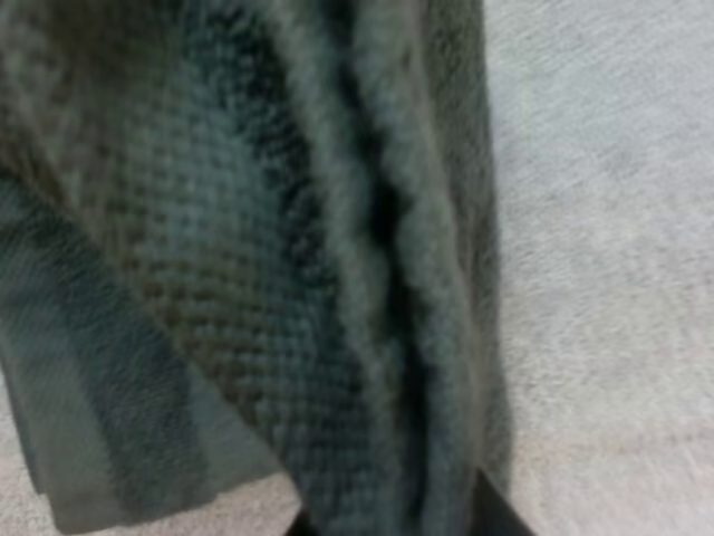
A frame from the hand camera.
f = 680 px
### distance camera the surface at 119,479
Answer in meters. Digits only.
0.173

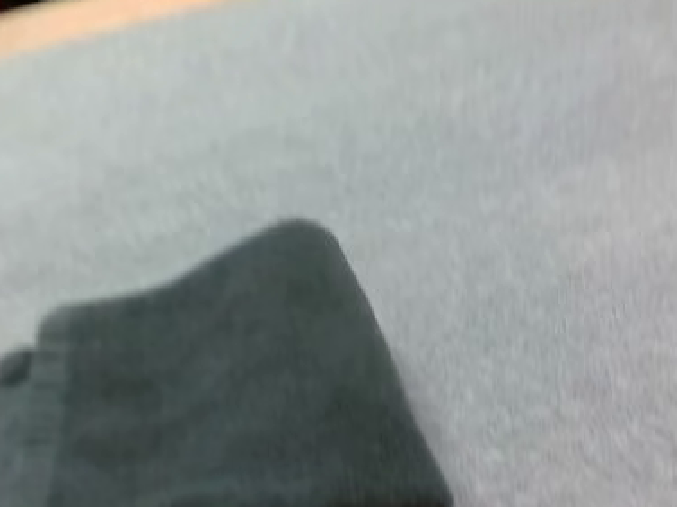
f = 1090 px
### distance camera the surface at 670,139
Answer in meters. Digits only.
0.489

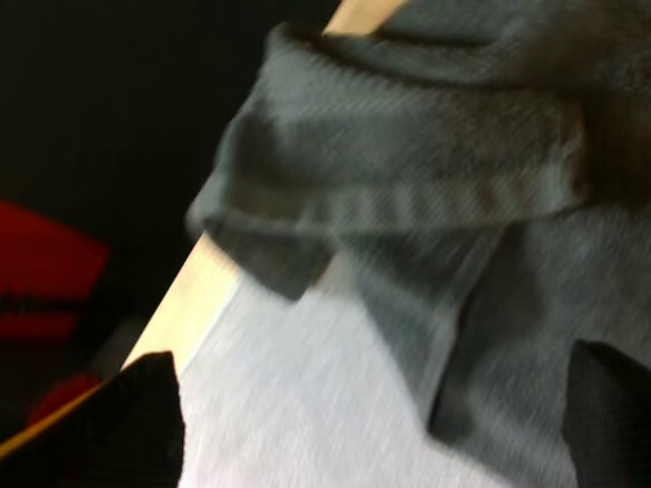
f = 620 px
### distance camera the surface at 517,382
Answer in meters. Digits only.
0.234

